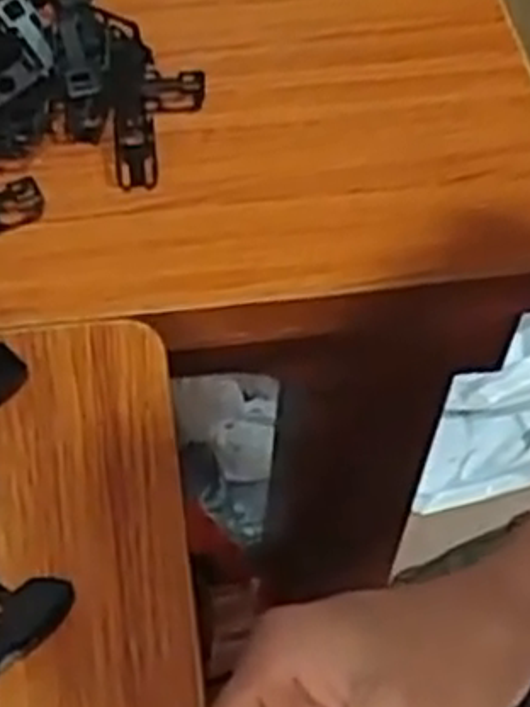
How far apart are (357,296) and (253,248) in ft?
0.17

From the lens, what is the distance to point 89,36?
52.4cm

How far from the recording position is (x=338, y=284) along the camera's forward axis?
49.3 cm

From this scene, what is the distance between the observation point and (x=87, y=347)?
46.8 centimetres

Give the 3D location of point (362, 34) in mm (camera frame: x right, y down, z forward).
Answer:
(50, -164, 584)

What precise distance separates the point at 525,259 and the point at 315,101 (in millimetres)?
132

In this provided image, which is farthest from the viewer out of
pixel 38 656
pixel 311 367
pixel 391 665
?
pixel 311 367

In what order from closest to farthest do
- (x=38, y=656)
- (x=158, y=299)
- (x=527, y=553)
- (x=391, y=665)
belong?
(x=391, y=665) < (x=527, y=553) < (x=38, y=656) < (x=158, y=299)

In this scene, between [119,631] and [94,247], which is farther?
[94,247]

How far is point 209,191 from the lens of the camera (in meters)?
0.52

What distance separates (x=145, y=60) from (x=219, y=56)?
41 millimetres

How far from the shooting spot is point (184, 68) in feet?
1.83

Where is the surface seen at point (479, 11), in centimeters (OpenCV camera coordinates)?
(11.1, -17.7, 58.9)

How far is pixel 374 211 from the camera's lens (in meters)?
0.52

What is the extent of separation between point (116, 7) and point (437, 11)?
16.6 centimetres

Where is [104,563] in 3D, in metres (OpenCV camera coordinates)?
(-0.058, 0.075, 0.416)

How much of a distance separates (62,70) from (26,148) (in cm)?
4.2

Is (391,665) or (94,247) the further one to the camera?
(94,247)

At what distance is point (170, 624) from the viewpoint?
1.330ft

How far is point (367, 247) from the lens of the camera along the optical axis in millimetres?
506

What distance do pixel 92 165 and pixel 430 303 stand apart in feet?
0.55

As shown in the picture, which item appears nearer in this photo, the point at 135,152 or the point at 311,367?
the point at 135,152

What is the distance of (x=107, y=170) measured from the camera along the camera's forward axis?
52.2cm
